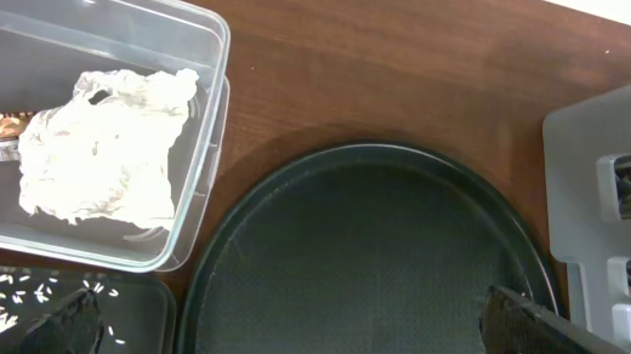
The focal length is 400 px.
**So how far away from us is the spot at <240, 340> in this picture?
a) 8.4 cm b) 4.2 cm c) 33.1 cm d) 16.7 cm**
c)

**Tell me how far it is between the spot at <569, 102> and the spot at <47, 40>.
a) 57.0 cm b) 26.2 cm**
a)

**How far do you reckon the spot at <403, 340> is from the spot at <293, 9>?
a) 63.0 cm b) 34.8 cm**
b)

